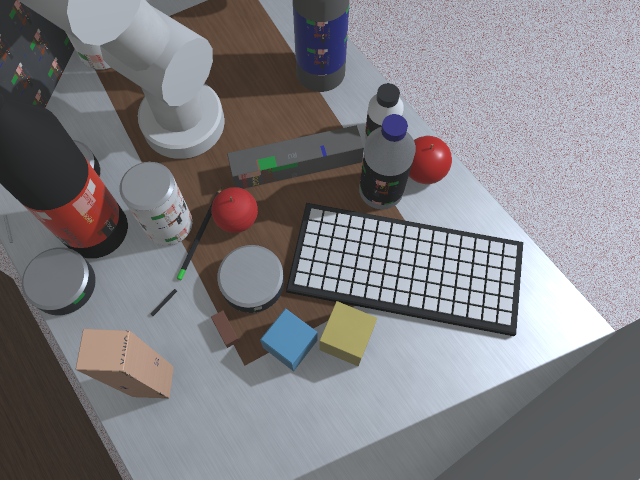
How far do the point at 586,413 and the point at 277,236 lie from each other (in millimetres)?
484

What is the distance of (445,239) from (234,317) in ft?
0.98

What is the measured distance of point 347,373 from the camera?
29.98 inches

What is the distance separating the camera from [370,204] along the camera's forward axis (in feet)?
2.77

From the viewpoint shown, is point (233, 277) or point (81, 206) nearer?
point (81, 206)

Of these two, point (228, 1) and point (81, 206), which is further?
point (228, 1)

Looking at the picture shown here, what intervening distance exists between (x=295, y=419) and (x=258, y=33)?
1.967ft

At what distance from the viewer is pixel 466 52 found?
6.840 ft

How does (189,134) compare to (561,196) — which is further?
(561,196)

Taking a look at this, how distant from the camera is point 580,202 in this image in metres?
1.87

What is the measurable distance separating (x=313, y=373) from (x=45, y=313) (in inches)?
14.19

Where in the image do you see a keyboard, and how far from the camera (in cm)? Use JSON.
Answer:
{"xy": [408, 269], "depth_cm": 79.6}

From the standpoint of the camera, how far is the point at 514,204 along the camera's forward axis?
1.86 meters

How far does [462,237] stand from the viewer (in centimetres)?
81.4

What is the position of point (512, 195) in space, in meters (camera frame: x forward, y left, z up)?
(1.876, -0.600, 0.139)

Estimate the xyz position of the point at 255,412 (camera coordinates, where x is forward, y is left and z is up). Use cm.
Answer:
(74.3, 8.0, -21.3)

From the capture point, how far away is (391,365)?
2.511 feet

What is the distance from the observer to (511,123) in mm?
1976

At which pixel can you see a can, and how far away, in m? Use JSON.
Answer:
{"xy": [58, 281], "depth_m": 0.770}
